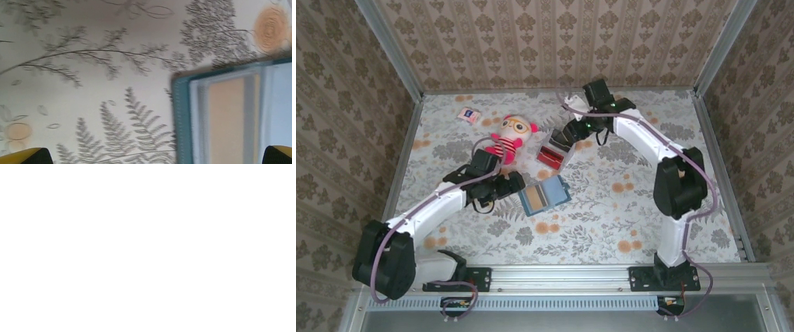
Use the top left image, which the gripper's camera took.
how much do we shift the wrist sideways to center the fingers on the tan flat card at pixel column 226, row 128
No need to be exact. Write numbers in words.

six centimetres to the right

